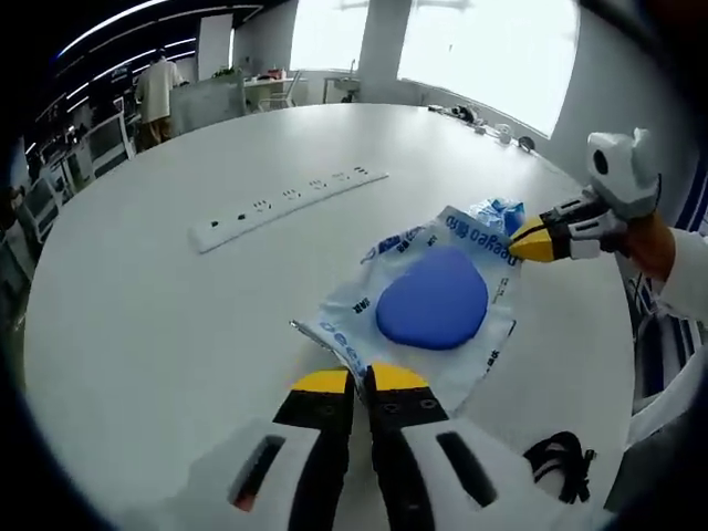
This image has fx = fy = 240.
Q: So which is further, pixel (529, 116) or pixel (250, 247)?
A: pixel (529, 116)
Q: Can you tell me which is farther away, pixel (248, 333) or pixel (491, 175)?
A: pixel (491, 175)
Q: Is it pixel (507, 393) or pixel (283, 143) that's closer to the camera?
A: pixel (507, 393)
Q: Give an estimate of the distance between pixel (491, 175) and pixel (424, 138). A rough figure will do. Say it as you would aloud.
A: twenty-two centimetres
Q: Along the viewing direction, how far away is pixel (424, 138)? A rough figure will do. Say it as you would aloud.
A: fifty-seven centimetres
